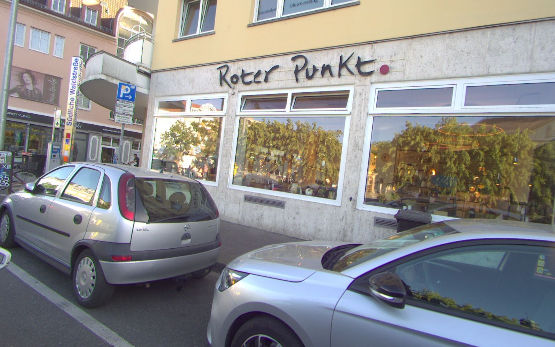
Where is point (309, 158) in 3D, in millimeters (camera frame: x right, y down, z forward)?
(1308, -919, 12099)

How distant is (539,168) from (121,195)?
26.8 feet

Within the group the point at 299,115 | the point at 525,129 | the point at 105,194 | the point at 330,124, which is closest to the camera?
the point at 105,194

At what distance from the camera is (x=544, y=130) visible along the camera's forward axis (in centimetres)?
631

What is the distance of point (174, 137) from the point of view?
1060cm

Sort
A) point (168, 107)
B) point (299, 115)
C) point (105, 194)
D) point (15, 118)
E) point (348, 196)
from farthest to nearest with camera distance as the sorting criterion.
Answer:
point (15, 118)
point (168, 107)
point (299, 115)
point (348, 196)
point (105, 194)

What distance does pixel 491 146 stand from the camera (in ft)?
37.1

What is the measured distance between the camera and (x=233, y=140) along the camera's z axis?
7.92 m

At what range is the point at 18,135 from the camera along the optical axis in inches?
992

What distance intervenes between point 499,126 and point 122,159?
26.6 metres

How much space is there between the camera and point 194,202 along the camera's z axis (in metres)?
3.85

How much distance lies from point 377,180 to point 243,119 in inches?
235

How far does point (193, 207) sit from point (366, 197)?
161 inches

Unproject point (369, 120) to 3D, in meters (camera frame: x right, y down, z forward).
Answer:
(1.94, -1.25, 6.09)

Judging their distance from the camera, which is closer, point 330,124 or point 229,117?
point 229,117

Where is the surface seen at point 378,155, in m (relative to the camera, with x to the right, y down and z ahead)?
(3.90, -0.95, 11.13)

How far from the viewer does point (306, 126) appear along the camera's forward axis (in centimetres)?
1159

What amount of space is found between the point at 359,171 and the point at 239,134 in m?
3.52

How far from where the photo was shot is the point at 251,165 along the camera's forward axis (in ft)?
64.7

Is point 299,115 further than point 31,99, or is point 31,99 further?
point 31,99

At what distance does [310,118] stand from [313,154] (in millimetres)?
5384

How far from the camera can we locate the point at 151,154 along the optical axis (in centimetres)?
973

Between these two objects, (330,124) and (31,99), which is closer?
(330,124)
